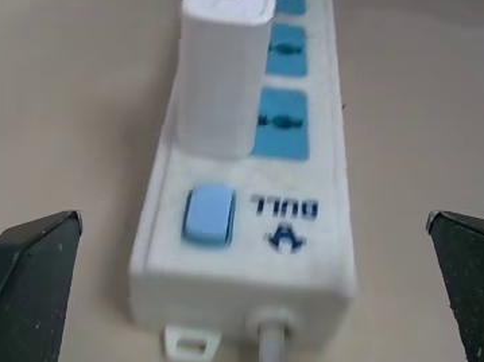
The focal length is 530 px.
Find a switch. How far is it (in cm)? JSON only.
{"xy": [205, 213], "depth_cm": 13.3}
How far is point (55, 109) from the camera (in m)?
0.199
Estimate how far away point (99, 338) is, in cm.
14.2
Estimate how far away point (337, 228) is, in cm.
13.8
